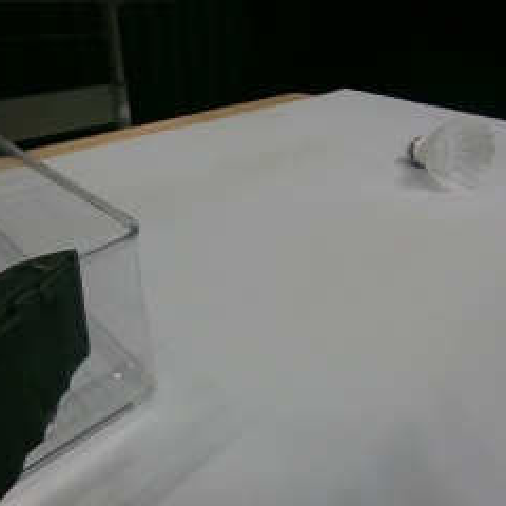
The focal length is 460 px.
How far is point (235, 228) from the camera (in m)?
0.318
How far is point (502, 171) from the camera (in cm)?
44.0
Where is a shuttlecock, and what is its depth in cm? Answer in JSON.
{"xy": [456, 152], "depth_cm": 40.1}
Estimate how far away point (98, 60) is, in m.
1.570
